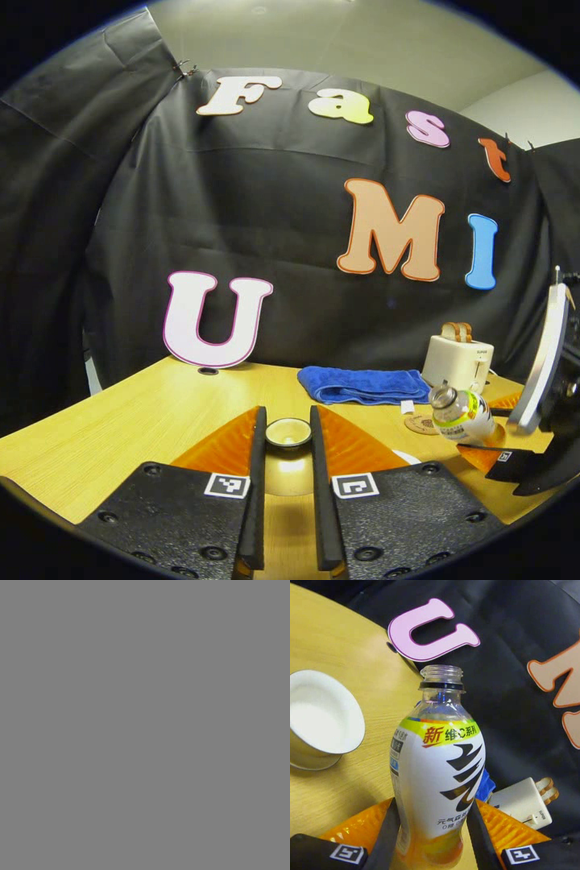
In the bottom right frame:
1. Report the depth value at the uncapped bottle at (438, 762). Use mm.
86
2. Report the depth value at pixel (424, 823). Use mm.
96
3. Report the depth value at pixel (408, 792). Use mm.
93
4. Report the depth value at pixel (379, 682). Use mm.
426
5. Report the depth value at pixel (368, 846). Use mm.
75
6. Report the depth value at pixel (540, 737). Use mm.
521
